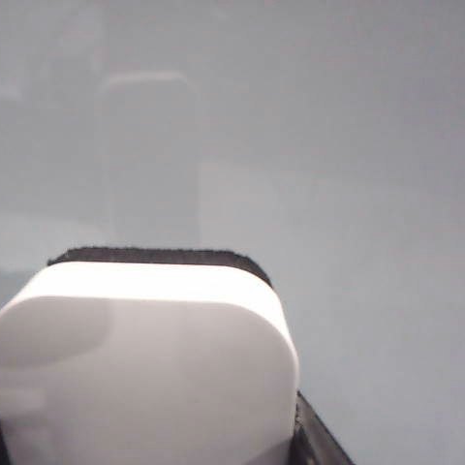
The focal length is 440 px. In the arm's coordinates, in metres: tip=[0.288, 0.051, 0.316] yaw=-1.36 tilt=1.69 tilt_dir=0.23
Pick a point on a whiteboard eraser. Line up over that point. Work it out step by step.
Whiteboard eraser: at (143, 368)
Where the gripper would land: (151, 402)
Gap right in the picture: about -0.003 m
Gap up in the picture: about -0.005 m, after correcting for the viewing angle (in raw pixels, the point is above the landing spot)
Picture right, in the arm's axes = (cos(yaw), sin(yaw)) = (cos(-1.36), sin(-1.36)) = (0.209, -0.978)
Picture up, in the arm's axes = (-sin(yaw), cos(yaw)) = (0.978, 0.209)
Move = gap right * picture right + gap up * picture up = -0.003 * (0.209, -0.978) + (-0.005) * (0.978, 0.209) = (-0.006, 0.002) m
Target = tip + move = (0.288, 0.051) + (-0.006, 0.002) = (0.282, 0.053) m
Length of the move = sqrt((-0.006)^2 + 0.002^2) = 0.006 m
Lined up to begin with (within 0.02 m)? 0.006 < 0.02, so yes
